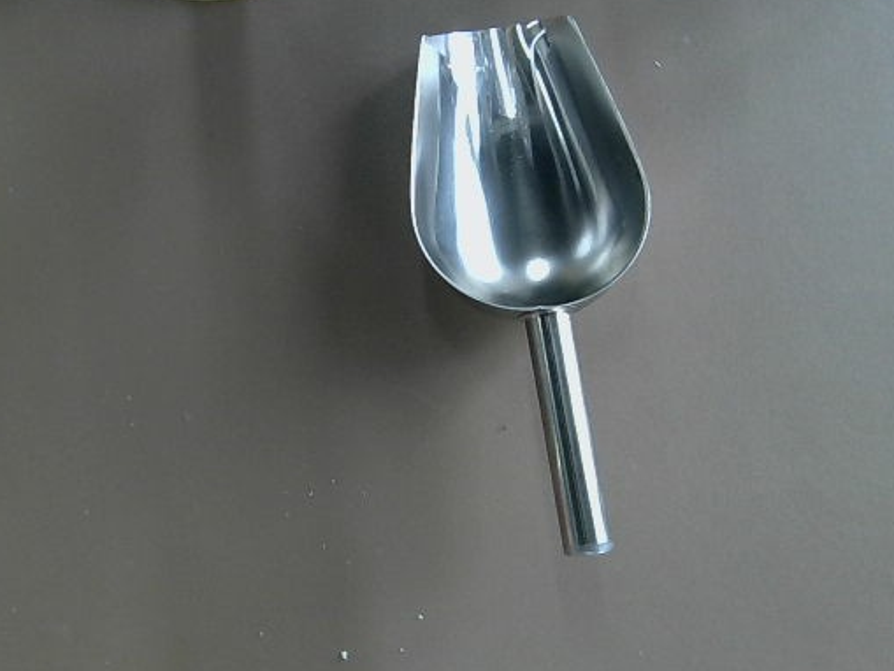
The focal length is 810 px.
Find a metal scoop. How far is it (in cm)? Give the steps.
Pixel: (534, 165)
Edges: (505, 29), (580, 553)
Apparent size = sqrt((580 - 505)**2 + (553 - 29)**2) = 529 px
True size ~ 23.4 cm
Depth = focal length * true size / apparent size = 810 * 23.4 / 529 = 35.8 cm
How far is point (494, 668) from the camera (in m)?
0.352
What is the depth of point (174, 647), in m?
0.359
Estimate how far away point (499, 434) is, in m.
0.364
